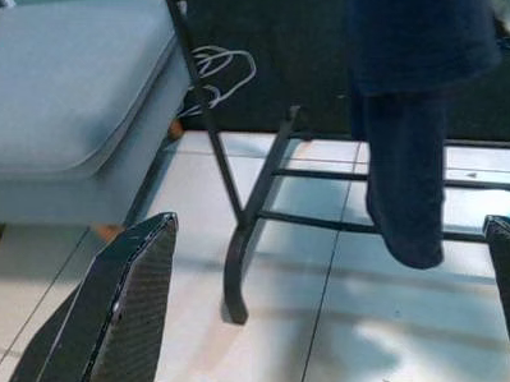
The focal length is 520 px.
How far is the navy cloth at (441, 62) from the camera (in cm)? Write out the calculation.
Real size: about 11.6 cm
Edge pixels: (350, 67), (498, 60)
Apparent size = sqrt((498 - 350)^2 + (67 - 60)^2) = 148 px
Distance = focal length * real size / apparent size = 520 * 11.6 / 148 = 40.8 cm
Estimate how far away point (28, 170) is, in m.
0.779
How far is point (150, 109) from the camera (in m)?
1.004
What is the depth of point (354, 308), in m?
0.898
